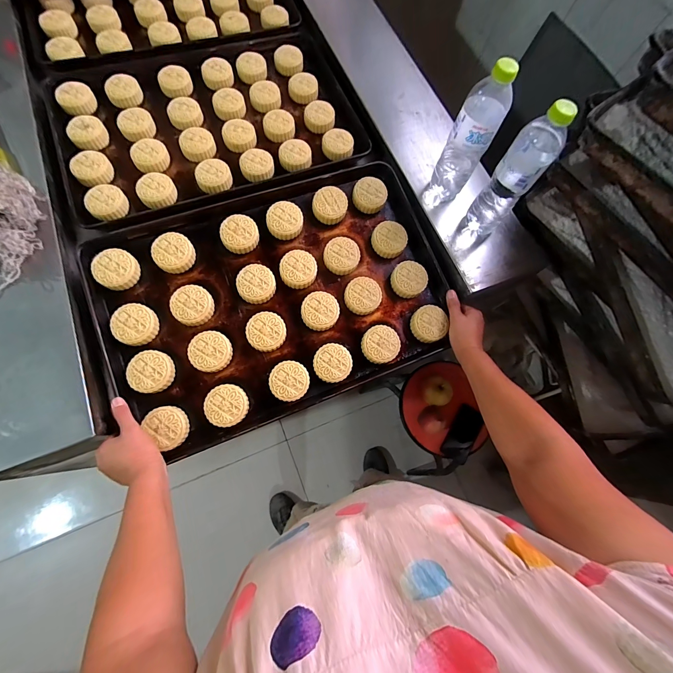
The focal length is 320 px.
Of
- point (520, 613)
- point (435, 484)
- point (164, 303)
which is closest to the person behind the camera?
point (520, 613)

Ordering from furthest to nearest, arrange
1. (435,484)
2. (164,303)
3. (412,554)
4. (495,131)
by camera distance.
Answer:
1. (435,484)
2. (164,303)
3. (495,131)
4. (412,554)

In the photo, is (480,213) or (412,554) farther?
(480,213)

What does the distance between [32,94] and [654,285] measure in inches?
50.52

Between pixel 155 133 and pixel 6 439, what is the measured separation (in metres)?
0.624

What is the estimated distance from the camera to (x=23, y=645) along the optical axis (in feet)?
3.610

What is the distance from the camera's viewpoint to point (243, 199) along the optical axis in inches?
22.80

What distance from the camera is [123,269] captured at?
53.2 cm

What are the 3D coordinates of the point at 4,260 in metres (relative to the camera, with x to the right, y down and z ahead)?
(-0.534, -0.122, 0.508)

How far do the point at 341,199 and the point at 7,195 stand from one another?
55.6 cm

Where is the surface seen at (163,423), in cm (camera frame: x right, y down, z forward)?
(-26.8, 13.4, 49.1)

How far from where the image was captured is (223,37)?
753 millimetres

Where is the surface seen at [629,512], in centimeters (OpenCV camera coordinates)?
(24.0, 14.4, 26.1)

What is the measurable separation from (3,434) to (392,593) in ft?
1.866

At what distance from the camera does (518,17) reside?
3.283ft

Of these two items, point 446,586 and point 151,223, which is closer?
point 446,586

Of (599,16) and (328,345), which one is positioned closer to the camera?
(328,345)

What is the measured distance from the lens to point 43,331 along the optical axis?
20.20 inches

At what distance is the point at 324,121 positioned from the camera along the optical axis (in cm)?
68.5

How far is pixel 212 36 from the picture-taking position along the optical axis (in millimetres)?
747

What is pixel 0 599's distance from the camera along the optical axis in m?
1.106

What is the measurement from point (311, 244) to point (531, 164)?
372 mm

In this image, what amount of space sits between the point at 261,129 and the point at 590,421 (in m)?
0.953
